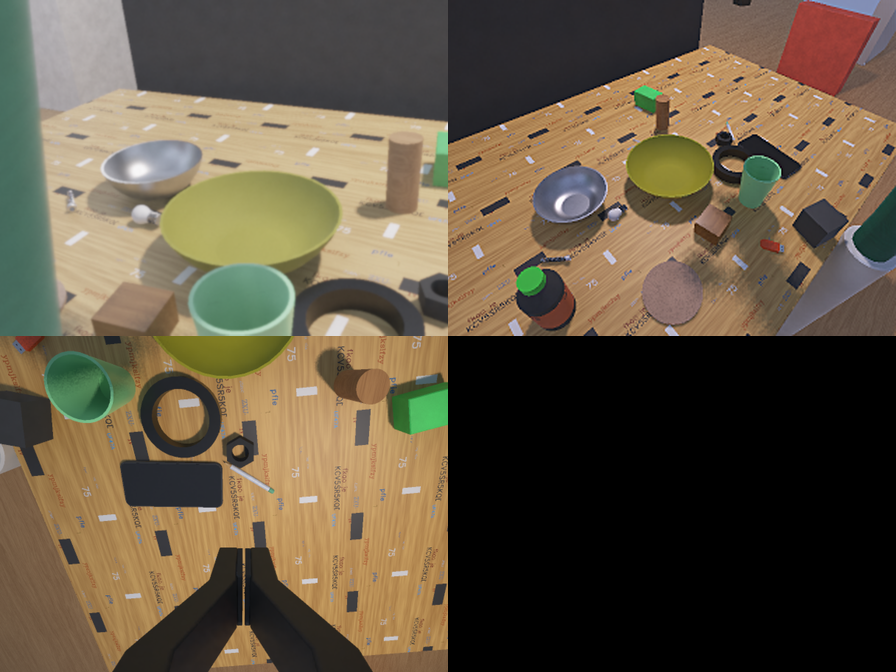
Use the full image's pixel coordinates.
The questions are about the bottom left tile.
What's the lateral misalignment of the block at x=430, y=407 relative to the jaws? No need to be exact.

Right by 23 cm.

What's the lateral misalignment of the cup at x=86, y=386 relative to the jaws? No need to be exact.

Left by 20 cm.

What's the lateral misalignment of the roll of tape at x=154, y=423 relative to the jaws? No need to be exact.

Left by 12 cm.

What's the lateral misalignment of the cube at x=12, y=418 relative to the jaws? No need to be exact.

Left by 28 cm.

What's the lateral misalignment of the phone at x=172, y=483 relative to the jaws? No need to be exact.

Left by 11 cm.

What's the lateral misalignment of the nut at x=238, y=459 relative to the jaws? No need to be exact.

Left by 1 cm.

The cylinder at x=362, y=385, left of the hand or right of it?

Right.

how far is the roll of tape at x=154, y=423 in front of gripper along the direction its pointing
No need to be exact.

30 cm.

